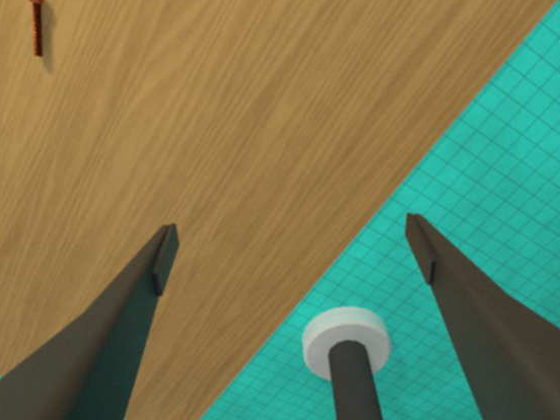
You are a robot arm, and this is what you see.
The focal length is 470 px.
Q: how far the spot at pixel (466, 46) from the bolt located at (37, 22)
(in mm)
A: roughly 307mm
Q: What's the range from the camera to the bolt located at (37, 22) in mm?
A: roughly 328mm
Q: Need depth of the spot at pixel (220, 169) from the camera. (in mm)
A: roughly 396mm
